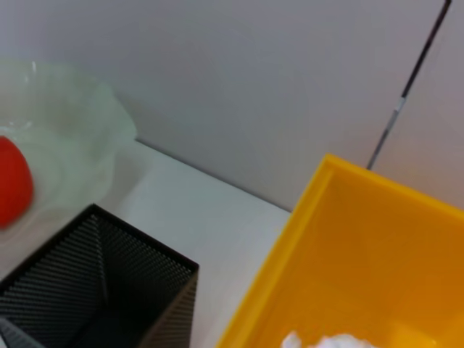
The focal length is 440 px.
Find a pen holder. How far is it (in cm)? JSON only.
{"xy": [94, 290], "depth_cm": 28.5}
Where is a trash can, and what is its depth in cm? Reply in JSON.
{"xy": [341, 247], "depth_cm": 32.6}
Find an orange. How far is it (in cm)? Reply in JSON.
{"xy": [11, 181], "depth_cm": 34.0}
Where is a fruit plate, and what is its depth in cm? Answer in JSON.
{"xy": [64, 137], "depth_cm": 42.6}
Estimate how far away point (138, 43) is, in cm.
37.5
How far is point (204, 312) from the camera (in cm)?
32.3
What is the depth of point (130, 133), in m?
0.375
